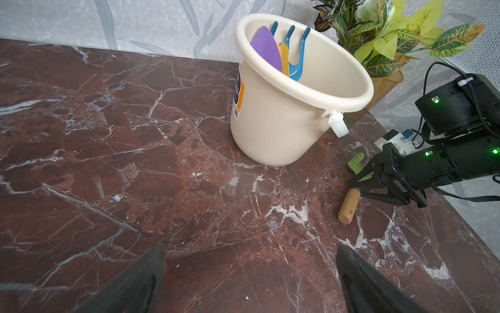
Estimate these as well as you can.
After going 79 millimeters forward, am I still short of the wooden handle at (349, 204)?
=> Yes
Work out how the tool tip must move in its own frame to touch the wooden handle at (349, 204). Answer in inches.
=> The gripper should go 7.6 inches right, 5.6 inches down and 7.7 inches forward.
